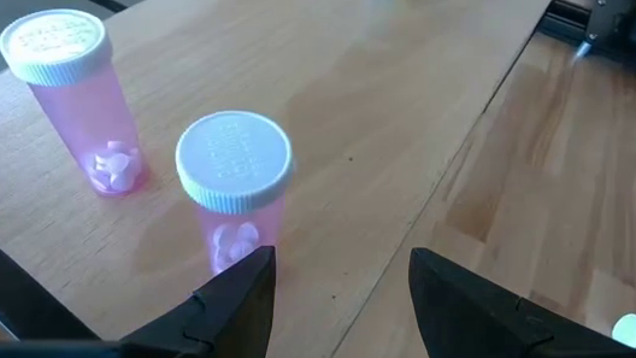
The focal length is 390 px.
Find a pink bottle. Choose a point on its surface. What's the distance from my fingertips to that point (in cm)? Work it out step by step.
Where the fingertips would meet: at (350, 266), depth: about 11.0 cm
Pink bottle: at (53, 42), depth: about 10.4 cm
Ahead = object depth - fingertip depth = 10.4 - 11.0 = -0.6 cm
Right of the fingertips: about -8.0 cm
Down from the fingertips: about -6.1 cm
Straight-line distance = sqrt(ahead^2 + right^2 + down^2) = sqrt((-0.6)^2 + (-8.0)^2 + (-6.1)^2) = 10.1 cm
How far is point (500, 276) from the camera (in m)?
0.320
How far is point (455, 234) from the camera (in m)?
0.340
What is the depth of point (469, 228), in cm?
34.5
